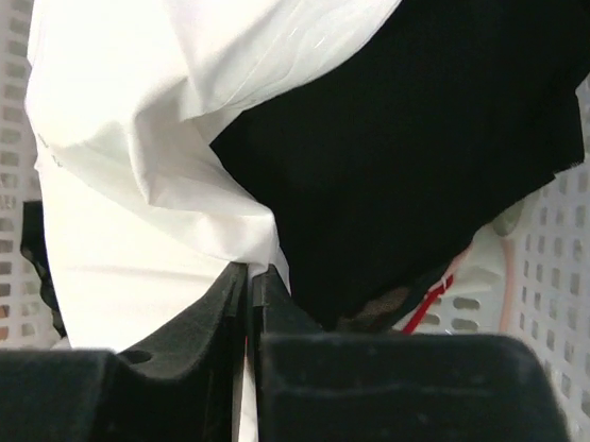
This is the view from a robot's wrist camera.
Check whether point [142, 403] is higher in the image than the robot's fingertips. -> no
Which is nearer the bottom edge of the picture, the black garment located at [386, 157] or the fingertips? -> the fingertips
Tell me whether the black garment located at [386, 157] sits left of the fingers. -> no
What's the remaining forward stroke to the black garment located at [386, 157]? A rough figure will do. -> 0.02 meters
